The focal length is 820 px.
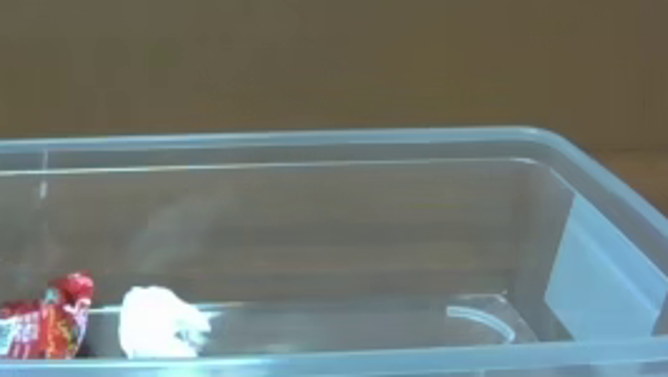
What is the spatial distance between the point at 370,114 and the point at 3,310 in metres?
0.329

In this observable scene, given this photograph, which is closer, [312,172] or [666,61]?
[312,172]

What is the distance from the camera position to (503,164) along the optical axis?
0.437m

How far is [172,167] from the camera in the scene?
409 mm

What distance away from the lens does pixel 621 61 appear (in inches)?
25.99

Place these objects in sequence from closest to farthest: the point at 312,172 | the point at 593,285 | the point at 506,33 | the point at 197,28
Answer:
1. the point at 593,285
2. the point at 312,172
3. the point at 197,28
4. the point at 506,33

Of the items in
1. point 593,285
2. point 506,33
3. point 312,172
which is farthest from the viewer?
point 506,33

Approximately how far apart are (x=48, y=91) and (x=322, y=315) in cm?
27.9

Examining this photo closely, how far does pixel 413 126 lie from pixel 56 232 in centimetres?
32.1

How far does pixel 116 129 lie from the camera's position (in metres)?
0.601

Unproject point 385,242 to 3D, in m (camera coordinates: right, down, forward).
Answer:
(0.025, 0.029, 0.449)

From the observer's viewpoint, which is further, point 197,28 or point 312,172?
point 197,28

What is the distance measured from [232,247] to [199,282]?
0.091ft

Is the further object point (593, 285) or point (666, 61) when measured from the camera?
point (666, 61)

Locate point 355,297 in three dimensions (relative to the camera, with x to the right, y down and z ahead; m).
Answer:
(0.010, 0.060, 0.457)

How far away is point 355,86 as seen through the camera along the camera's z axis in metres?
0.624

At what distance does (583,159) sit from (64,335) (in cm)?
26.2

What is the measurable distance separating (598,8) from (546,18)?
3.8cm

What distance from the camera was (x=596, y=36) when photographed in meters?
0.646

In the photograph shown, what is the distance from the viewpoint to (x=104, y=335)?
1.302ft

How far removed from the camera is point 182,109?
604 mm

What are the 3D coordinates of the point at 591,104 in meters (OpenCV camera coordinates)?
(0.192, -0.064, 0.671)

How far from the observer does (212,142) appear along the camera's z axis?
1.352 feet
